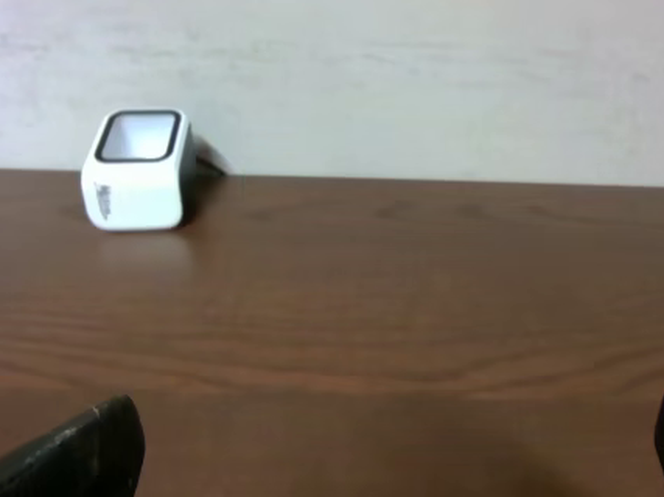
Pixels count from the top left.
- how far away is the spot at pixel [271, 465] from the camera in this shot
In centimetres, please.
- Approx. 27.6 centimetres.
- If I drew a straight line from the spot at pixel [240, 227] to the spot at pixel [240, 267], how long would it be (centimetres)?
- Approx. 7.4 centimetres.
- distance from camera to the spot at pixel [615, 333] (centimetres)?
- Approx. 35.0 centimetres.
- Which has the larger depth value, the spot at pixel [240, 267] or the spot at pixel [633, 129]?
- The spot at pixel [633, 129].
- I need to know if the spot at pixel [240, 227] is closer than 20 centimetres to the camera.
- No.
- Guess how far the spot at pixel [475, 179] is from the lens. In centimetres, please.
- Approx. 59.8 centimetres.
